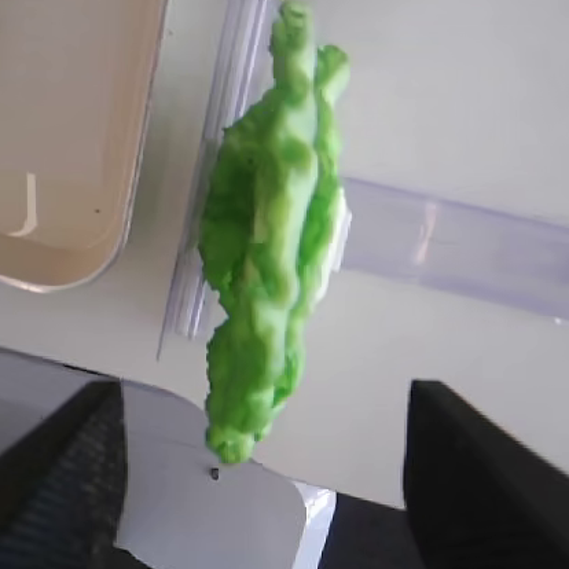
What's the along-axis gap between the gripper tips and the lettuce seen at (271, 276)? Tell me briefly.

Roughly 0.018 meters.

How should I move — left/right, up/down — so the gripper aims at the lettuce seen at (271, 276)? Tell me briefly.

That's 0.002 meters to the right and 0.022 meters up.

